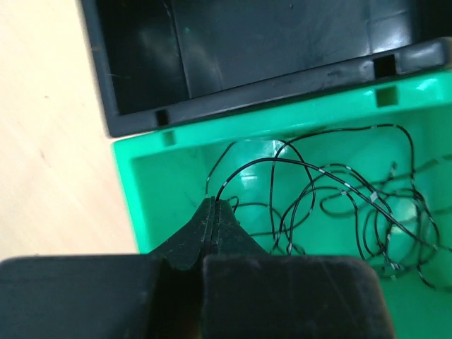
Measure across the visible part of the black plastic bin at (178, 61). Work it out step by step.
Actual size ≈ 12.8 cm
Edges: (96, 68), (431, 68)
Size in the image = 431 − 96 = 335 px
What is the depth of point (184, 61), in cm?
18.7
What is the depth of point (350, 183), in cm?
16.4
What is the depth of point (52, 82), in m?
0.238
